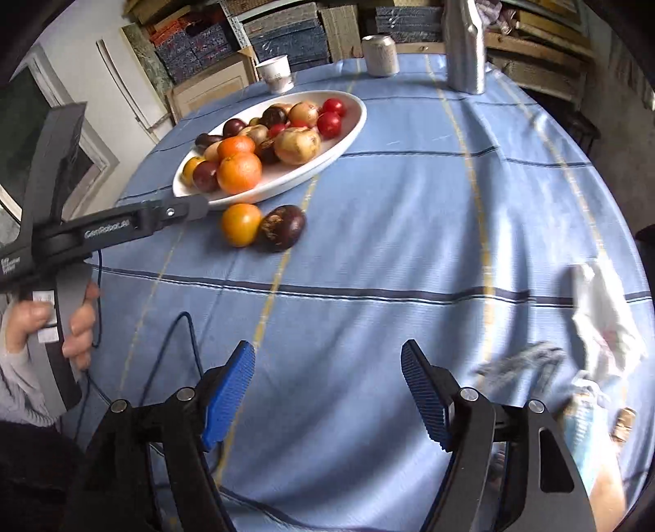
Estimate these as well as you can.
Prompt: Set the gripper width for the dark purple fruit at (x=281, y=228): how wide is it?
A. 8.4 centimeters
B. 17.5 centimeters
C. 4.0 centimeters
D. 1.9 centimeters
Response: C

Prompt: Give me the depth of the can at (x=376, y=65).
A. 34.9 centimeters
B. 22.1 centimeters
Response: A

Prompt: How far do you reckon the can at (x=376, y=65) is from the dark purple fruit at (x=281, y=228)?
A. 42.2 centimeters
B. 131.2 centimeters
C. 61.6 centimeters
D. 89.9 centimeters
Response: A

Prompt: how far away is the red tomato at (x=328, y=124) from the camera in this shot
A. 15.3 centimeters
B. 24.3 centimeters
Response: B

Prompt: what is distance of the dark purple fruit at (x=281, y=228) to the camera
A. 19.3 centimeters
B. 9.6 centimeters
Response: A

